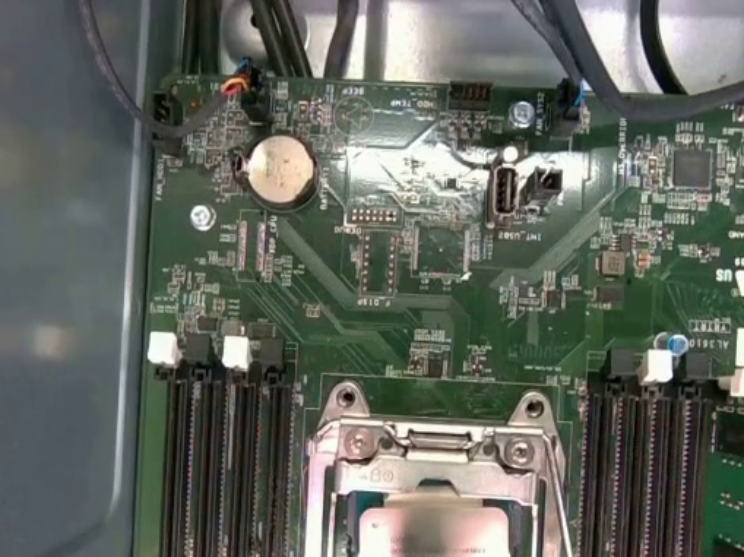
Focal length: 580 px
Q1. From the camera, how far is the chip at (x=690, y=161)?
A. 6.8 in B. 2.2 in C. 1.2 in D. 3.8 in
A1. A

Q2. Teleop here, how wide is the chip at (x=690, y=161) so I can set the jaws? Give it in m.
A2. 0.011 m

